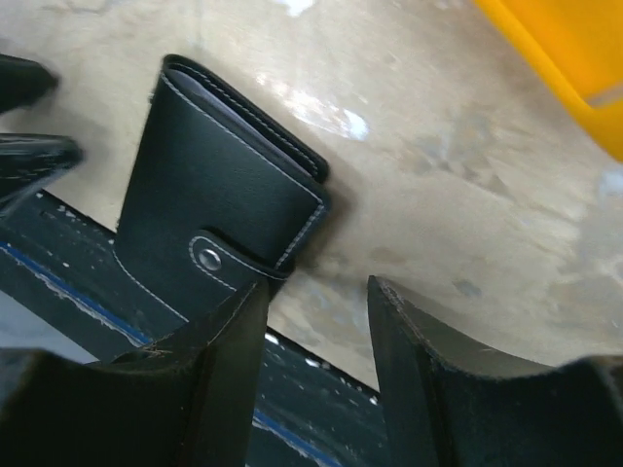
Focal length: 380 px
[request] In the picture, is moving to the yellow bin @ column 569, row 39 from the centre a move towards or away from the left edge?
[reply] away from
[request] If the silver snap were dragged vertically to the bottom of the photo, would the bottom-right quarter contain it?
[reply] no
